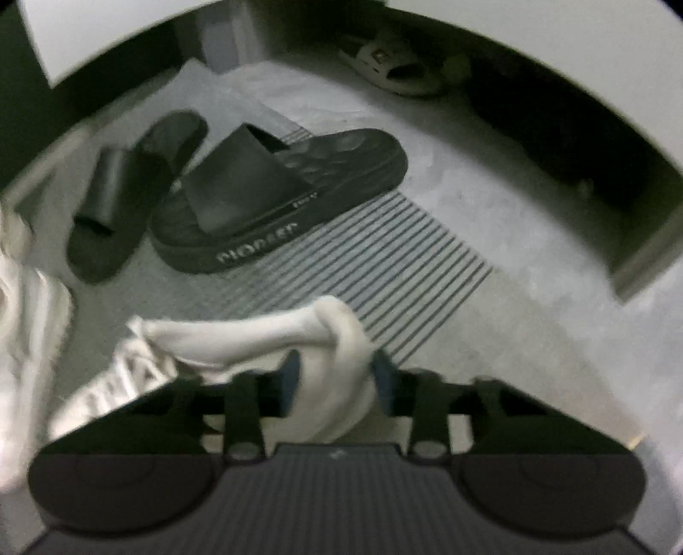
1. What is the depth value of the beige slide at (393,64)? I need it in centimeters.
Roughly 43 centimeters.
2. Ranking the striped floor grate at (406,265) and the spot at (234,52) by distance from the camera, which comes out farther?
It's the spot at (234,52).
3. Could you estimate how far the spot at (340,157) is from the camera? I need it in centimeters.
31 centimeters from the camera.
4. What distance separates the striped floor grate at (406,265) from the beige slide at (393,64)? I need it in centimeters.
approx 39 centimeters
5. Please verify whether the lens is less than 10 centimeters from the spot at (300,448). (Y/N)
Y
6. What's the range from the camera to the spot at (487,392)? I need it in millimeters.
Close to 83 millimeters.
